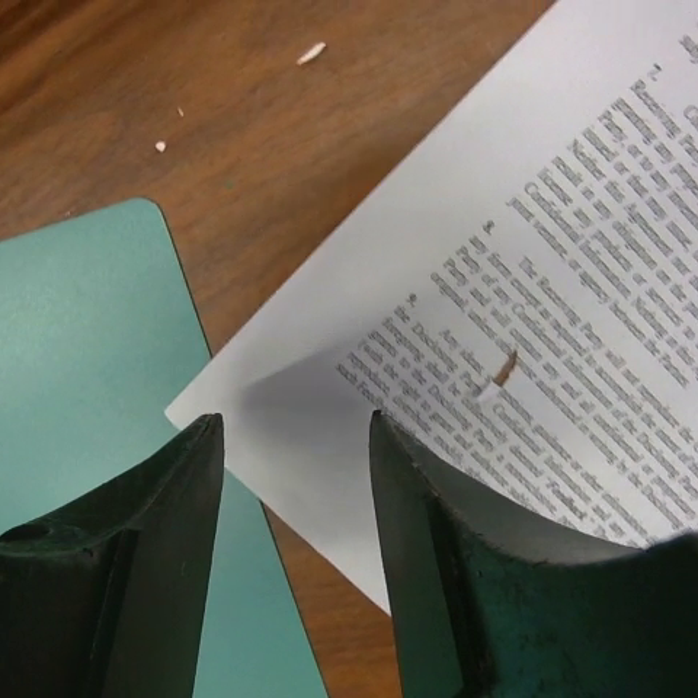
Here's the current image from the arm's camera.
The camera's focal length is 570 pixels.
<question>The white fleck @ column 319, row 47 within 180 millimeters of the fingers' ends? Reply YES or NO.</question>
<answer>YES</answer>
